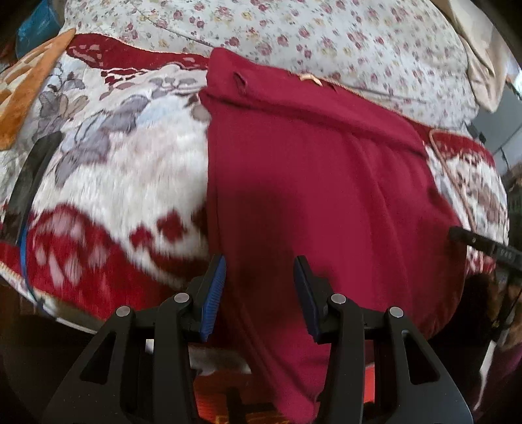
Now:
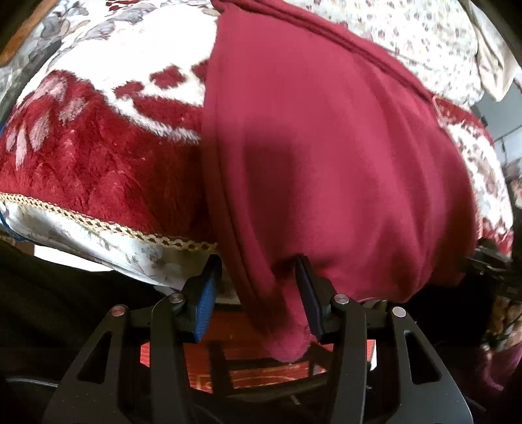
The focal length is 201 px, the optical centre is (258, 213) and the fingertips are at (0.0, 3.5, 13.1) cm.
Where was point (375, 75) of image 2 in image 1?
[364, 151]
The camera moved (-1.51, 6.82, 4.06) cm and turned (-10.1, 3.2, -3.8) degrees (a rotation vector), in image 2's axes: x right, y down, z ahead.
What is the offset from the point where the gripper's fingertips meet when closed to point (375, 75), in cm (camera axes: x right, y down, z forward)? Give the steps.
Match in image 1: (364, 151)
Lens distortion: too large to triangulate
Depth ~ 15.8 cm
Right of the camera ~ 13.2 cm
Down from the camera ~ -15.6 cm
Offset = (right, down, depth) - fingertips = (13.2, -15.6, 15.8) - (0.0, 3.5, 13.1) = (13.2, -19.1, 2.7) cm
Would closing now pinch that exact spot? no
